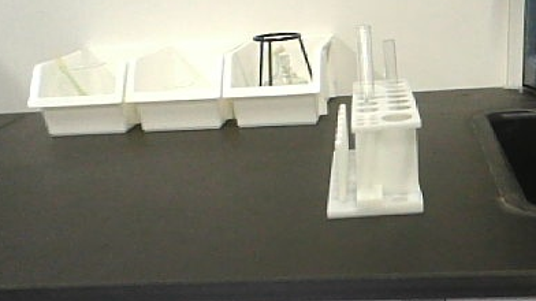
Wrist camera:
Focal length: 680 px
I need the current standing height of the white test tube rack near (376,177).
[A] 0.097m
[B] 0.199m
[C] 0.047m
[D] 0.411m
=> [A]
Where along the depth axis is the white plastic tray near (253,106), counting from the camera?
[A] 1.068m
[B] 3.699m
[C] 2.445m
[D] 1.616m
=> [A]
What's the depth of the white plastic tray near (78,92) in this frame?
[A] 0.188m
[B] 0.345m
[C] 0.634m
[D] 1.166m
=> [D]
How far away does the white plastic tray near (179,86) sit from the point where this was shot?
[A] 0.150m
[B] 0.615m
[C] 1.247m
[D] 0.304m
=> [C]
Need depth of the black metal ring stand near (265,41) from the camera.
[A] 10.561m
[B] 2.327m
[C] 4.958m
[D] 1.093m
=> [D]
